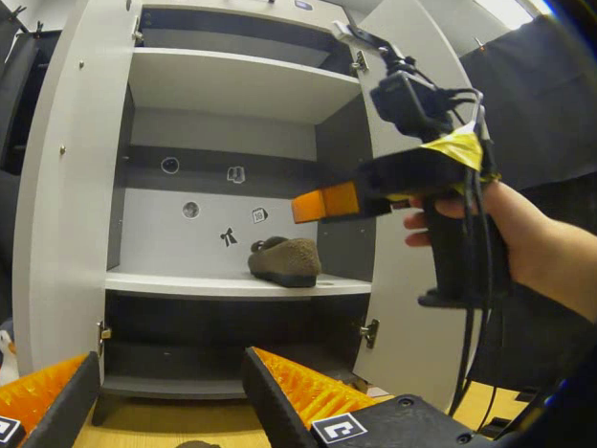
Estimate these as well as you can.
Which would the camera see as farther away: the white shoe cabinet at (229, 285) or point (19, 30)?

In terms of distance to the camera, between the white shoe cabinet at (229, 285) and point (19, 30) the larger belongs to point (19, 30).

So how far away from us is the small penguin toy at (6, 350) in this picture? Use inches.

In this image, the depth of the small penguin toy at (6, 350) is roughly 10 inches.

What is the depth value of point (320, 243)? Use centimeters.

The z-distance from the camera to point (320, 243) is 78 centimeters.

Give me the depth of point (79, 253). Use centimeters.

The camera sees point (79, 253) at a depth of 23 centimeters.

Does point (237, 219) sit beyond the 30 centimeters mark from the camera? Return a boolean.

True

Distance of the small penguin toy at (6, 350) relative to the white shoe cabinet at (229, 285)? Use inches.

Measured in 3D, the distance from the white shoe cabinet at (229, 285) to the small penguin toy at (6, 350) is 15 inches.

